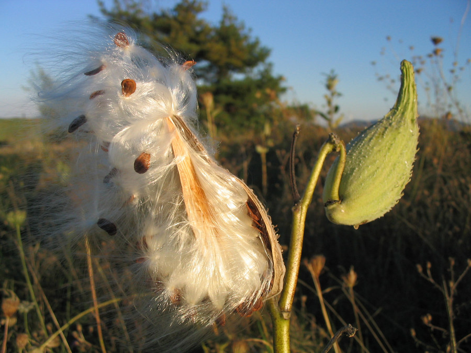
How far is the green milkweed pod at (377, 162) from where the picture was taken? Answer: Around 25.2 centimetres.
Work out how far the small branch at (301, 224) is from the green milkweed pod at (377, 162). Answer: Around 5.7 centimetres.
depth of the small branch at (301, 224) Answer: Around 24.4 centimetres.
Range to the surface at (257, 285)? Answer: Around 26.4 centimetres.
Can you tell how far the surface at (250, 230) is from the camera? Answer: Around 26.6 centimetres.
